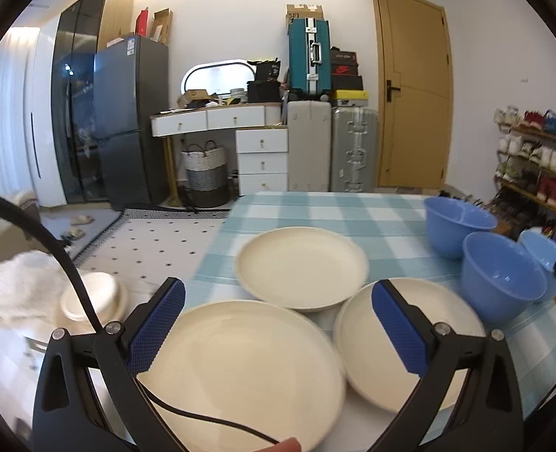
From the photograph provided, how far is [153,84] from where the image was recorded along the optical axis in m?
1.649

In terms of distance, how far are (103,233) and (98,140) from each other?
1.013 metres

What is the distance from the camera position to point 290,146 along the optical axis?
1.729m

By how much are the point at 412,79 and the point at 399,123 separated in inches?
23.23

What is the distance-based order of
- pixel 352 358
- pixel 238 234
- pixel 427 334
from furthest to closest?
1. pixel 238 234
2. pixel 352 358
3. pixel 427 334

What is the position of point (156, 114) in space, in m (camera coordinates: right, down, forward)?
(-1.222, -1.103, 1.820)

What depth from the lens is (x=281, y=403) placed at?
0.188m

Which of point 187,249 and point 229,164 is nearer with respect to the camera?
point 187,249

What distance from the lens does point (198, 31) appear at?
1.654m

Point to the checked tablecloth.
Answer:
[320, 208]

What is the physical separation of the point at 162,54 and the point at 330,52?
5.654 feet

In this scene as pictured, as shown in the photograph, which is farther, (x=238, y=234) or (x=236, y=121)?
(x=236, y=121)

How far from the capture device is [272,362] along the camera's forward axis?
0.775 ft

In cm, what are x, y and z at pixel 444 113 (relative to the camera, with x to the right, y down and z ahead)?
(208.3, -136.9, 198.3)

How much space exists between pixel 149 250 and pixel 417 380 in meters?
1.607

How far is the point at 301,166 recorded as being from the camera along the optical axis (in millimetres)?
1804

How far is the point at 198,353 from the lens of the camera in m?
0.239

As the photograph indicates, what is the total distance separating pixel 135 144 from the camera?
66.43 inches
